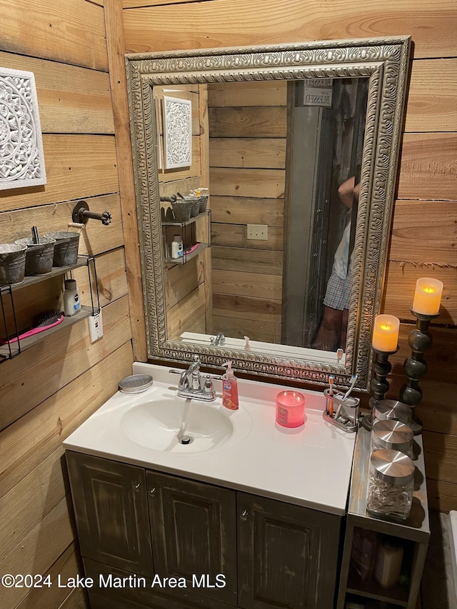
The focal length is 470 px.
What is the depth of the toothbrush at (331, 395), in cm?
149.9
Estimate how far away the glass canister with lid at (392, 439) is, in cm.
123.8
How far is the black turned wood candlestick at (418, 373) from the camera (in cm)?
136.6
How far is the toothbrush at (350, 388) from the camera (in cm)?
146.1
